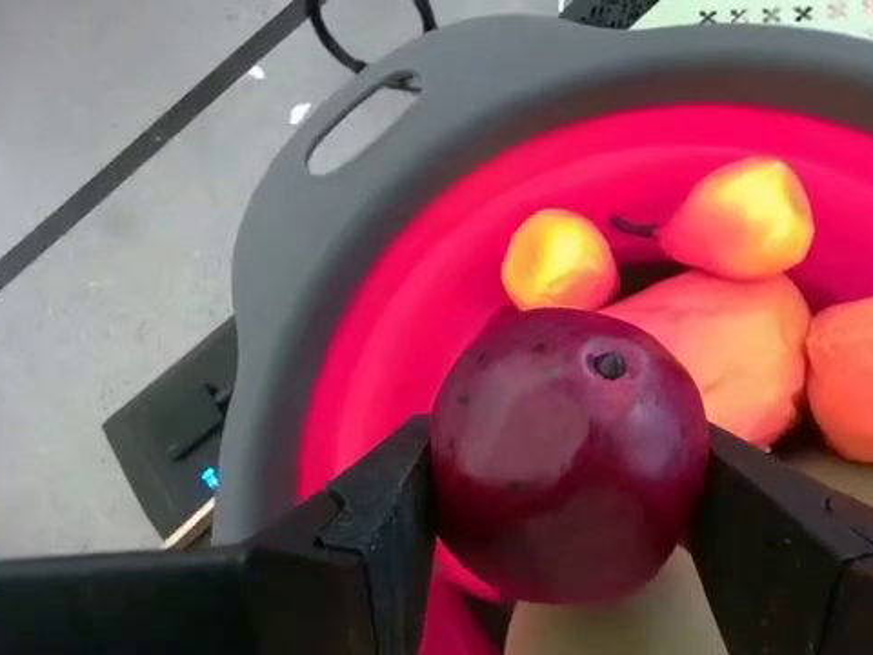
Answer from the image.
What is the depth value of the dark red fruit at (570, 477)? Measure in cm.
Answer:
7.7cm.
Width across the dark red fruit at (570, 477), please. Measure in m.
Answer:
0.041m.
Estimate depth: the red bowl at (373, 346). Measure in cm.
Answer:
14.0cm.
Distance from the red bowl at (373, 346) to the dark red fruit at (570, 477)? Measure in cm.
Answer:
7.6cm.
